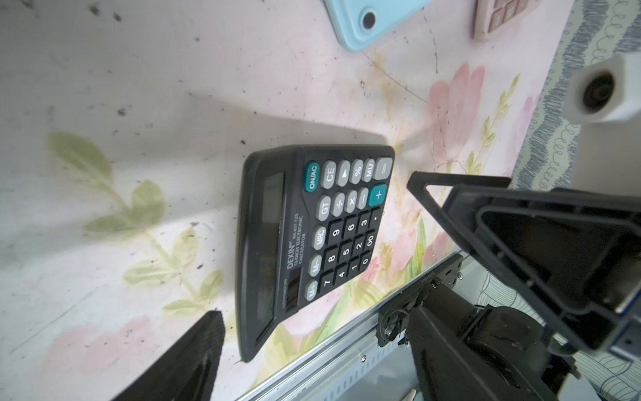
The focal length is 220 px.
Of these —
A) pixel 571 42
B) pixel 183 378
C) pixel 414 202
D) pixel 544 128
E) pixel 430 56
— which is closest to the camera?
pixel 183 378

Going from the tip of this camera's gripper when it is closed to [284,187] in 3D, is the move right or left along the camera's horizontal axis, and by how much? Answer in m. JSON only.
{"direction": "left", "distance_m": 0.018}

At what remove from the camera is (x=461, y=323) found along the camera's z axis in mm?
286

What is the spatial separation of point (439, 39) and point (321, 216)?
0.580ft

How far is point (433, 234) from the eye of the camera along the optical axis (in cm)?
31.8

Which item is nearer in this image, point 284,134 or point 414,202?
point 284,134

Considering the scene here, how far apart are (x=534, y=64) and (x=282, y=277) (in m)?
0.428

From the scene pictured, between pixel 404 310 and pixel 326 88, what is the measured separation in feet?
0.988

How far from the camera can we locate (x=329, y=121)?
0.159 metres

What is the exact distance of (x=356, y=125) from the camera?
6.85 inches

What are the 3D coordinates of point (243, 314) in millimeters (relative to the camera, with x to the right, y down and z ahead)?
(-42, 64, 130)

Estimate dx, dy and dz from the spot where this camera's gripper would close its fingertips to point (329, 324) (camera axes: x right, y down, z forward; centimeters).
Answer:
(1.4, 8.3, 15.3)

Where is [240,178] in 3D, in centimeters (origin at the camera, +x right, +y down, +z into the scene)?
(-4.7, -0.9, 13.8)

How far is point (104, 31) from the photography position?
8.8 cm

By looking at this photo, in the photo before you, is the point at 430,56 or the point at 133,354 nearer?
the point at 133,354

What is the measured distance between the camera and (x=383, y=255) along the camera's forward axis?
0.858ft

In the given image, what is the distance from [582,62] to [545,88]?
51 millimetres

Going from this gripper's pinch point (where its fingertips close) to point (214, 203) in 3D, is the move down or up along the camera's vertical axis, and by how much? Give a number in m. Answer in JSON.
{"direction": "up", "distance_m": 0.046}

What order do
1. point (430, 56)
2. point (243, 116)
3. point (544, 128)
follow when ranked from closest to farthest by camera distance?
point (243, 116) → point (430, 56) → point (544, 128)

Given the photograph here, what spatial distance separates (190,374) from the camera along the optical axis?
0.075 meters

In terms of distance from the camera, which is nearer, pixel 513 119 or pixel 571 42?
pixel 513 119

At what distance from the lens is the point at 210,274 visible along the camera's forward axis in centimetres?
14.9

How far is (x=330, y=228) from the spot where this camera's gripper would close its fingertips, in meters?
0.073

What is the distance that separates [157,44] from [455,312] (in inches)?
15.06

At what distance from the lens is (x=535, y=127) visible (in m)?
0.437

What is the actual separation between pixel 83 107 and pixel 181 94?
36 mm

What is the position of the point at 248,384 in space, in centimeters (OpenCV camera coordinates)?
(-6.3, 16.3, 20.7)
